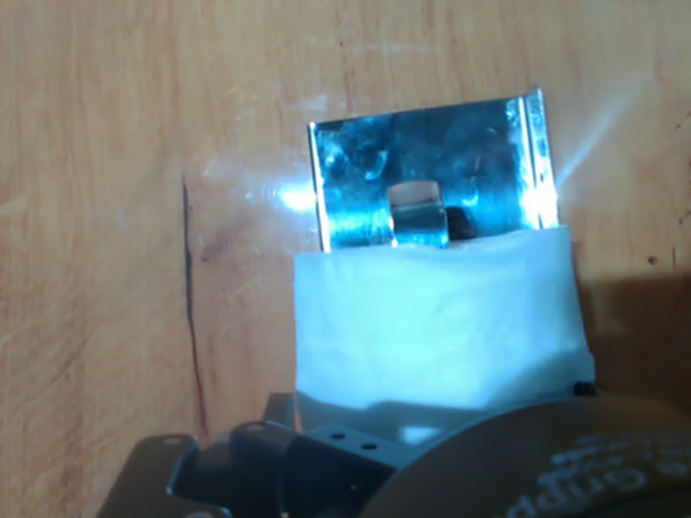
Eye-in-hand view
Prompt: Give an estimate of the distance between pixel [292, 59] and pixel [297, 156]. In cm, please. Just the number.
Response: 4.5

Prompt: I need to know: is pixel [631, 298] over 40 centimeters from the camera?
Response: No

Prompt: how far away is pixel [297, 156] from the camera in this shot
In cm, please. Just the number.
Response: 30.2

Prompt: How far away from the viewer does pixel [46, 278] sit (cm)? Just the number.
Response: 31.9

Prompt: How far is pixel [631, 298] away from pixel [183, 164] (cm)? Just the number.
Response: 21.1

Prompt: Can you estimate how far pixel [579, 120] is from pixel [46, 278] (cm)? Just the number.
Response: 26.1

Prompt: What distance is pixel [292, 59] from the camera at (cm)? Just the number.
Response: 30.3

